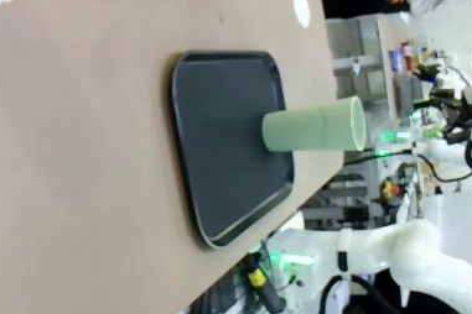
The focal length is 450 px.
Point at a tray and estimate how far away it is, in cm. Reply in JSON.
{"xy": [226, 147], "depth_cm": 64.5}
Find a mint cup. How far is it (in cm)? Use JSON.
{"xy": [314, 127], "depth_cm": 69.9}
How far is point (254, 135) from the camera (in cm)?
72.9
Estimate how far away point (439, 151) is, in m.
2.36
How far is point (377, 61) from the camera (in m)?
2.45
